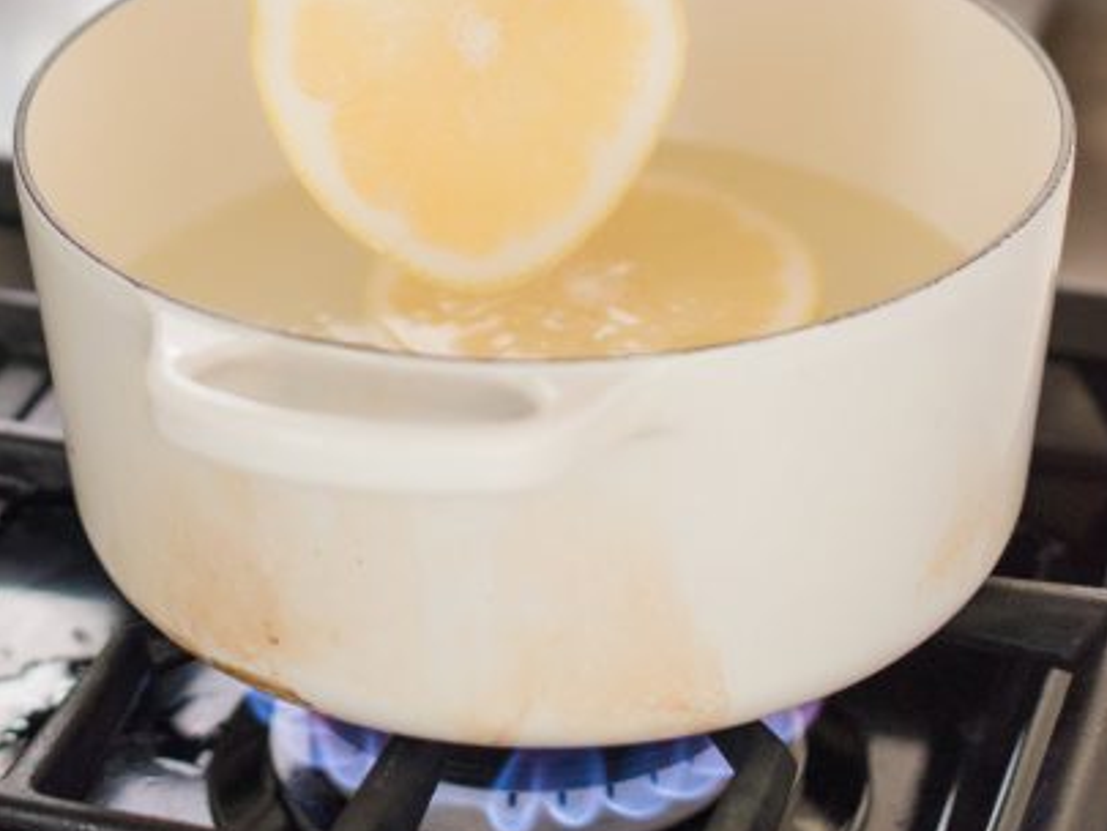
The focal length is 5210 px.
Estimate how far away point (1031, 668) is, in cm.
114.1
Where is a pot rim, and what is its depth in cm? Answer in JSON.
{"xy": [578, 362], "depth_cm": 103.3}
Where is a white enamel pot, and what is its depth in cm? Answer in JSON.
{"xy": [561, 460], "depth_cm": 103.0}
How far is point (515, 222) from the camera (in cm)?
114.8
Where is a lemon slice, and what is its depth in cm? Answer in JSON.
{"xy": [463, 50], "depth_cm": 114.6}
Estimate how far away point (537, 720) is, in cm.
107.2
